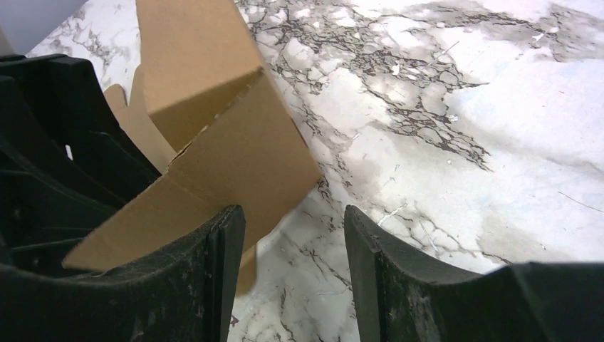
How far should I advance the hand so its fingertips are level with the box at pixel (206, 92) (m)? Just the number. 0.019
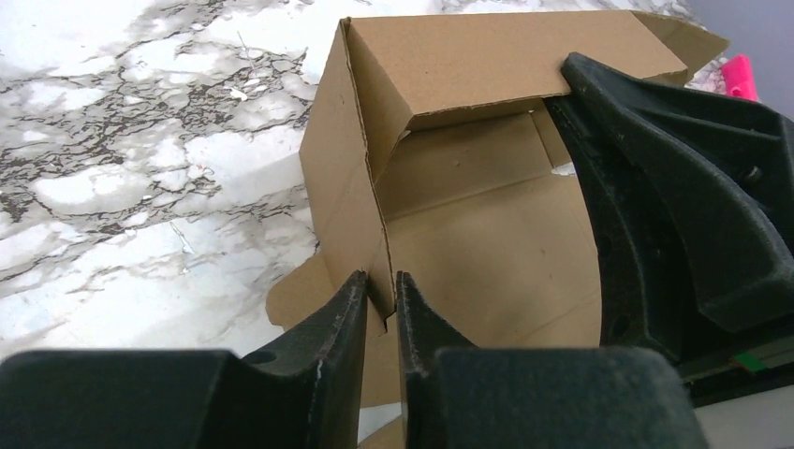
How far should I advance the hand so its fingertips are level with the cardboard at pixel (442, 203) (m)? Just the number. 0.086
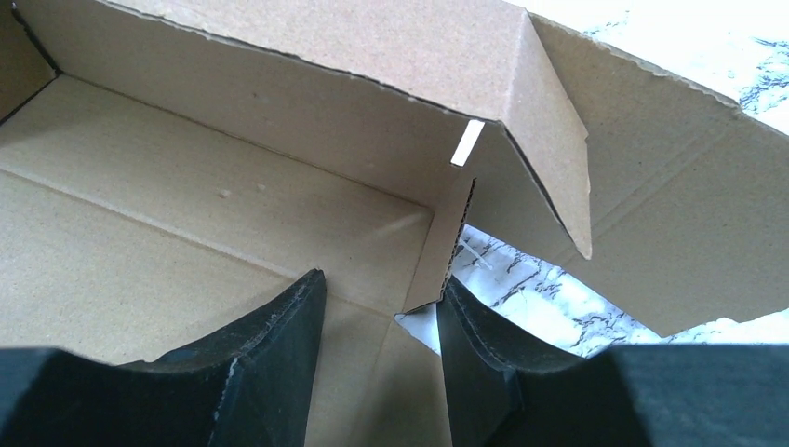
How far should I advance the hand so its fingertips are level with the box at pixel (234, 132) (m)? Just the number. 0.057
